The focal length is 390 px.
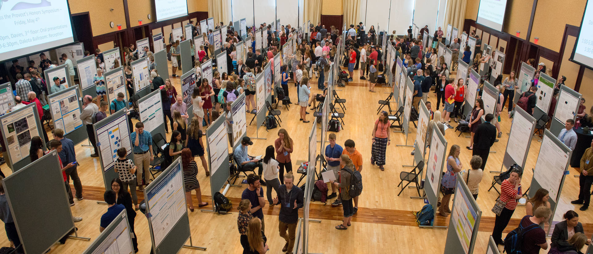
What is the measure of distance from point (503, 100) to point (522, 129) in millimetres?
4652

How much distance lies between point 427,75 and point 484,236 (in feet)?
19.8

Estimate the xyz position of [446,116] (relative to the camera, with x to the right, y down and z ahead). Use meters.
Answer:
(4.22, -0.30, 11.02)

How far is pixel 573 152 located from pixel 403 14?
58.4 feet

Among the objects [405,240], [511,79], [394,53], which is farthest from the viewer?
[394,53]

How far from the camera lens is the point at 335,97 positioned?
12.6 metres

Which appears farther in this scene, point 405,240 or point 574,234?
point 405,240

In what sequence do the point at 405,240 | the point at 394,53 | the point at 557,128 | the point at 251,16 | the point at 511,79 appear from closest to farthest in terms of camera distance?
1. the point at 405,240
2. the point at 557,128
3. the point at 511,79
4. the point at 394,53
5. the point at 251,16

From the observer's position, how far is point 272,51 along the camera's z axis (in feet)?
48.1

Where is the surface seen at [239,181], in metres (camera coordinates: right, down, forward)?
(-1.15, 1.10, 7.96)

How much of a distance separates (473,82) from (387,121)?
381 centimetres

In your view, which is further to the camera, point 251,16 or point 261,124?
point 251,16

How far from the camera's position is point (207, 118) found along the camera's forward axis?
33.6 ft

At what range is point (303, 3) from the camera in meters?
24.8

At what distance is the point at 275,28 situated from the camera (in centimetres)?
2356

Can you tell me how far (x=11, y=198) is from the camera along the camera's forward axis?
190 inches

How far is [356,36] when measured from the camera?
21.4 m

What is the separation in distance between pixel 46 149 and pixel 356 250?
6349 mm

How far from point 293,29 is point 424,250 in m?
17.6

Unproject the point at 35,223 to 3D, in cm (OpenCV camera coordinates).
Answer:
(-350, 130, 527)

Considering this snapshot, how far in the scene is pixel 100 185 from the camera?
7664 millimetres

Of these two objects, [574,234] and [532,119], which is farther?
[532,119]

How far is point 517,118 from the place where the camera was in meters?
7.35
